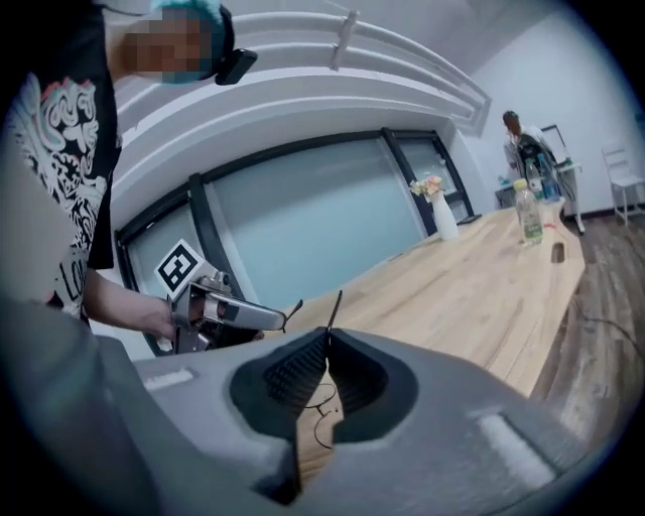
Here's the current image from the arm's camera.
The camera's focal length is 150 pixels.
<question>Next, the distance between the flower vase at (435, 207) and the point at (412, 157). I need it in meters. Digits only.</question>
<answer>1.41</answer>
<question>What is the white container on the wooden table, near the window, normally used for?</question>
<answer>It is normally used for holding and displaying flowers.</answer>
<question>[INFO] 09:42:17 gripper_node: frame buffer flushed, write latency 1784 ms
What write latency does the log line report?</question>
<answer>The log line reports a write latency of 1784 ms.</answer>
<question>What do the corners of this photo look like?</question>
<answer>Dark and rounded off</answer>
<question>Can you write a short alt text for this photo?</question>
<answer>A wide-angle view past a gripper shows a person holding a device beside a long wooden table in a white room.</answer>
